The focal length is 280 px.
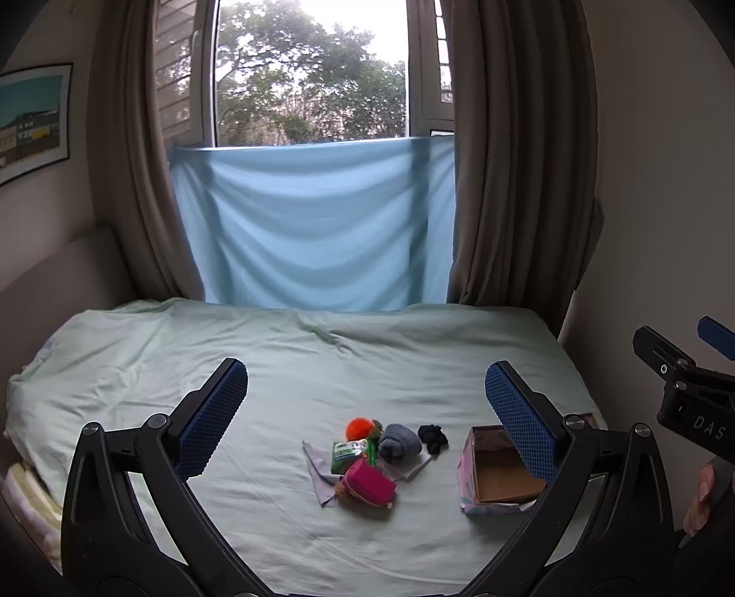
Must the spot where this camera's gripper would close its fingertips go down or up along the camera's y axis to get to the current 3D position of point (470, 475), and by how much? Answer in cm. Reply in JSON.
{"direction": "down", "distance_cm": 32.4}

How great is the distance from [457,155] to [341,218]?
1.693 feet

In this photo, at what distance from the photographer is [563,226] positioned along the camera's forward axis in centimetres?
86.9

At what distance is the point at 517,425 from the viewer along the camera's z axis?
0.272ft

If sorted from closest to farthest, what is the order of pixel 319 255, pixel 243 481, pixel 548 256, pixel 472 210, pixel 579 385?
pixel 243 481, pixel 579 385, pixel 472 210, pixel 548 256, pixel 319 255

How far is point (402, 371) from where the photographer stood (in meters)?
0.783

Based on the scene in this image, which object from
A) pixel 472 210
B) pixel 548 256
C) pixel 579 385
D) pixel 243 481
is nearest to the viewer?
pixel 243 481

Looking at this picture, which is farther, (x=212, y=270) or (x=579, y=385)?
(x=212, y=270)

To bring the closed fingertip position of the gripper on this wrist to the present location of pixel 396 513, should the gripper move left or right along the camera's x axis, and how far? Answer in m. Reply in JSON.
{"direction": "right", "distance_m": 0.057}

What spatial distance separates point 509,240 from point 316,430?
33.87 inches

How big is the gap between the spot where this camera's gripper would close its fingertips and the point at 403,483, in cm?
53.0

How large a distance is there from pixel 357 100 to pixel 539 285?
1.046 metres

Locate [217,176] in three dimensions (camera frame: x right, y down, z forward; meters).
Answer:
(-0.648, -0.472, 1.044)

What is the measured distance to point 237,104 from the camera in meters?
0.950

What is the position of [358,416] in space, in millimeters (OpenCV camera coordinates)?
(-24, 326, 653)

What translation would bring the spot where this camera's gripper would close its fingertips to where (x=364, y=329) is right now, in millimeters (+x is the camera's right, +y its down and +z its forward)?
(-10, 106, 777)

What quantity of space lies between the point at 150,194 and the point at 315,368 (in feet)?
3.204

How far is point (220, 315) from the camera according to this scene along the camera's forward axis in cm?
101.8

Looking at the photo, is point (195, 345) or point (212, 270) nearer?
point (195, 345)

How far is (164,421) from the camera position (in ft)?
0.209

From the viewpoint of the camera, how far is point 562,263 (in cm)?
93.3

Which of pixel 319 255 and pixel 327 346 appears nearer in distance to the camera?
pixel 327 346

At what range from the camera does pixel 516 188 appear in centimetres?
83.3

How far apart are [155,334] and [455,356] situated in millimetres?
1105

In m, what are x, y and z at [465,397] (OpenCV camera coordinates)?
(0.259, 0.298, 0.679)

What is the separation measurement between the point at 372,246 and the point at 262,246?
1.591 ft

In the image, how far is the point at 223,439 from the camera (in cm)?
56.0
